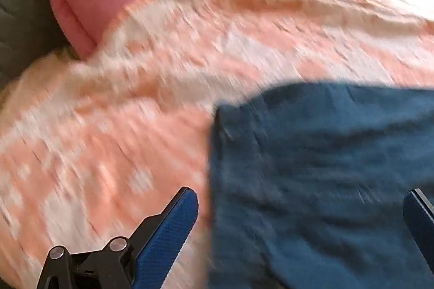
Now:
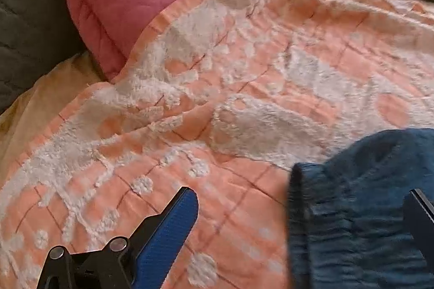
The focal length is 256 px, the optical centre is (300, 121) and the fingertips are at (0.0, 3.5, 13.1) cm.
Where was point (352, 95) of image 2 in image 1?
[276, 61]
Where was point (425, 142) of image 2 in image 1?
[335, 89]
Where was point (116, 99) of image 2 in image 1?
[89, 72]
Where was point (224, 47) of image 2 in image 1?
[173, 32]
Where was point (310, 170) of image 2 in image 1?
[228, 109]
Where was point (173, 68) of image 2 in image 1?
[132, 48]
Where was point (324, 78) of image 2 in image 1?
[253, 51]
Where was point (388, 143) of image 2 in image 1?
[299, 91]
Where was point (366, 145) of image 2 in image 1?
[277, 90]
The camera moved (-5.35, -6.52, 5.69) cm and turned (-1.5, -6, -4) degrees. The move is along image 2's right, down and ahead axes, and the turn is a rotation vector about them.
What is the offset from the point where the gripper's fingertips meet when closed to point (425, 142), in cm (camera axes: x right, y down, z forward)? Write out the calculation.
Match in image 1: (335, 89)
Lens distortion: too large to triangulate
Estimated depth ≈ 24.8 cm
Right of the camera ≈ 13.2 cm
Down from the camera ≈ 2.2 cm
Offset = (right, down, depth) - fingertips = (13.2, 2.2, 24.8) - (0.0, 3.5, 13.1) = (13.2, -1.3, 11.7) cm
If I closed now, would that point be between the fingertips? no
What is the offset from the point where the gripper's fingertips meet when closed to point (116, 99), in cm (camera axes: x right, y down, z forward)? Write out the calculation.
Match in image 1: (89, 72)
Lens distortion: too large to triangulate
Estimated depth ≈ 20.6 cm
Right of the camera ≈ -18.3 cm
Down from the camera ≈ -2.2 cm
Offset = (right, down, depth) - fingertips = (-18.3, -2.2, 20.6) - (0.0, 3.5, 13.1) = (-18.3, -5.7, 7.5) cm
If I closed now, would that point be between the fingertips? no
